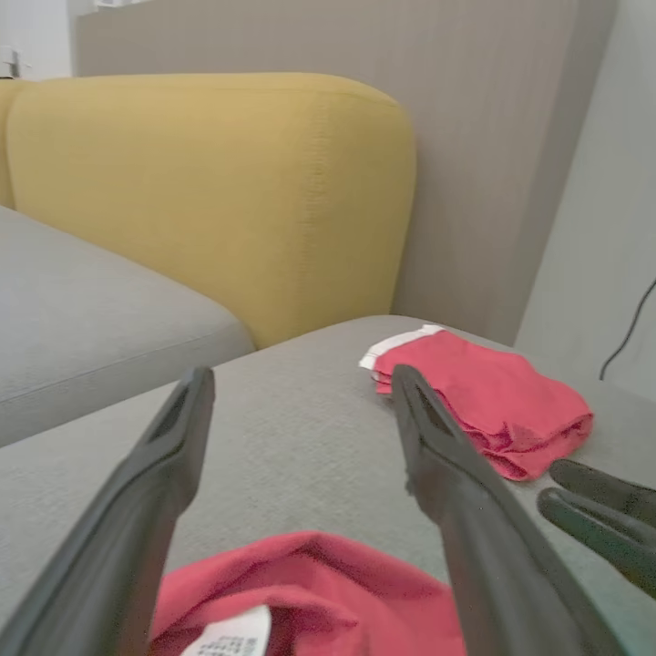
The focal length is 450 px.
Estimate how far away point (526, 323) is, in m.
0.962
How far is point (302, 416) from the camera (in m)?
0.361
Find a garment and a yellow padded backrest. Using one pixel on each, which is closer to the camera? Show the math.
Garment: pixel (522, 413), depth ≈ 34.9 cm
Yellow padded backrest: pixel (230, 176), depth ≈ 66.9 cm
Compare the depths: 34.9 < 66.9
Closer: garment
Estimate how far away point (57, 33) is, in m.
1.430
